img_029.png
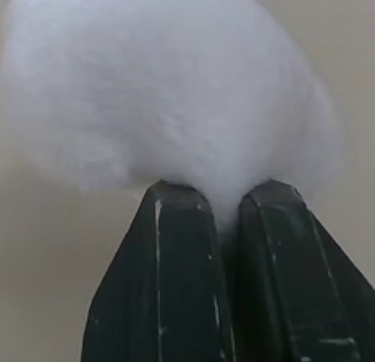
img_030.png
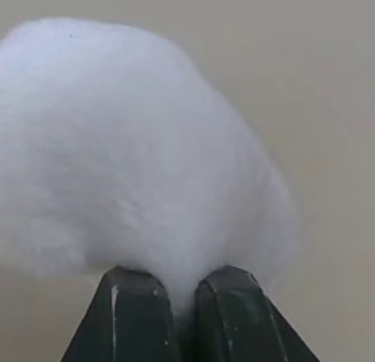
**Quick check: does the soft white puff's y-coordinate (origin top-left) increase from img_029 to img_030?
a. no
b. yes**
b.

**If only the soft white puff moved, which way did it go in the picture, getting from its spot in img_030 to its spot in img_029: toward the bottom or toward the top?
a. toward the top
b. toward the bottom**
a.

